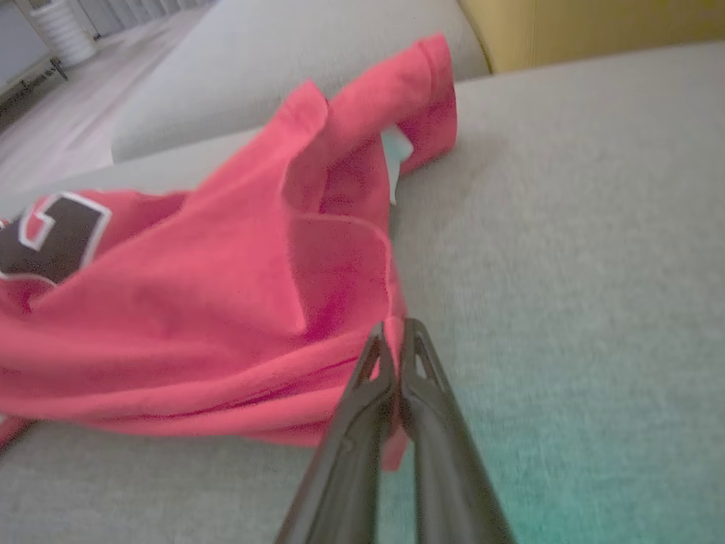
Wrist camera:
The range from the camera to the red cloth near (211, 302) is 13.9 centimeters.
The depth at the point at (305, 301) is 13.6 centimeters.
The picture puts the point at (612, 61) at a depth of 28.6 centimeters.
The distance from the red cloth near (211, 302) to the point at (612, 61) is 34.2 centimeters.
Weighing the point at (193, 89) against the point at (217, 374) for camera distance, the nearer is the point at (217, 374).
